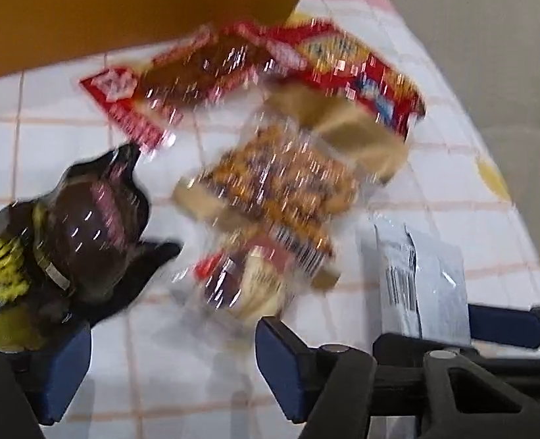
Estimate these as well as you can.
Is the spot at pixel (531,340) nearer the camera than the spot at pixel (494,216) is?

yep

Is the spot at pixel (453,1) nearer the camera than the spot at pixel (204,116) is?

nope

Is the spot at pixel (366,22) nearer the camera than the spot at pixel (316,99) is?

nope

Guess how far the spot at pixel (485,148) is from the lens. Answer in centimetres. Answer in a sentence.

In camera coordinates, the spot at pixel (485,148) has a depth of 37.6 cm.

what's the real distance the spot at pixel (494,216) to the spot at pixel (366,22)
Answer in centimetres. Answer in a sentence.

The distance from the spot at pixel (494,216) to the spot at pixel (366,22) is 19.8 cm.

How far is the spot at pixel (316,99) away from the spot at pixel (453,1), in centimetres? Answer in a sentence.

Going straight from the spot at pixel (316,99) to the spot at pixel (453,1) covers 40.7 cm.

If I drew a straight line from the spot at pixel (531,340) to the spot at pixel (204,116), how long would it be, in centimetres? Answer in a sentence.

The estimated distance from the spot at pixel (204,116) to the spot at pixel (531,340) is 20.8 cm.

